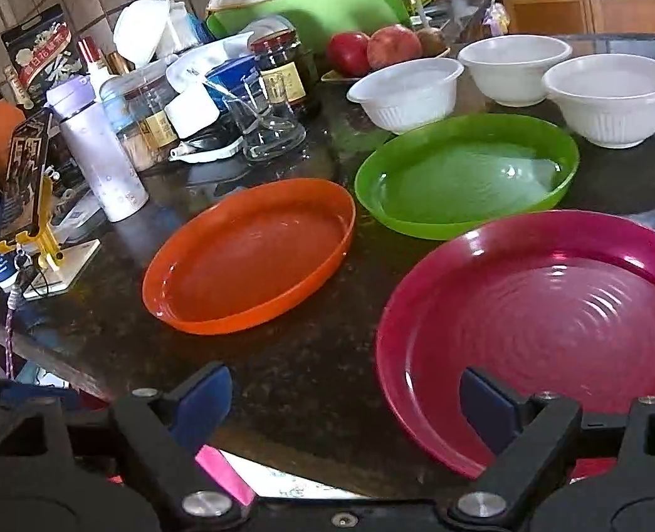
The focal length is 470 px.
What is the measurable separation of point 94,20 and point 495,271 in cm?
117.1

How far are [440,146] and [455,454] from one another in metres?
0.318

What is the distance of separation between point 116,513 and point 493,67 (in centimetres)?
48.0

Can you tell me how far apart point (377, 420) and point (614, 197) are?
23.7 centimetres

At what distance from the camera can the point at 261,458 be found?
24.1cm

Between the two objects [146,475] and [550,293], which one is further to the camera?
[550,293]

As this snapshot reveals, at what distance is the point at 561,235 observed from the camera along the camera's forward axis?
0.881ft

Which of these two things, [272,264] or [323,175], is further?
[323,175]

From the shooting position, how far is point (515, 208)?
0.317 m

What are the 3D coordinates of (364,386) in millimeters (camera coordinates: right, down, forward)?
(20, 65, 245)

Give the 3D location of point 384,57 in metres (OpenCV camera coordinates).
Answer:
(0.079, -0.294, 0.612)

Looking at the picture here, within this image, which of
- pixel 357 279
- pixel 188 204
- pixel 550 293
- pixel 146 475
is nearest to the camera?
pixel 146 475

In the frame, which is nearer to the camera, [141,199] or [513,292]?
[513,292]

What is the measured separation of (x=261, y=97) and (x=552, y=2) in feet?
7.620

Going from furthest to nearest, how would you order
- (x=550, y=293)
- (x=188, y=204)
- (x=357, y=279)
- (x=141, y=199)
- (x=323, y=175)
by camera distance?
(x=141, y=199) → (x=188, y=204) → (x=323, y=175) → (x=357, y=279) → (x=550, y=293)

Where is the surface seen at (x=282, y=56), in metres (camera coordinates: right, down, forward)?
(-0.061, -0.276, 0.571)

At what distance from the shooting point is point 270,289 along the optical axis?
0.342 m

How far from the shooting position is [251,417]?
252 mm

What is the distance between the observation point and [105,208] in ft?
1.870

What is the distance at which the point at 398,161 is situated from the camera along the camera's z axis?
425 mm

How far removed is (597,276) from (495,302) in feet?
0.214

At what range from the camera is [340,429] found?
0.228m

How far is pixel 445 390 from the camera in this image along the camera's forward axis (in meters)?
0.221
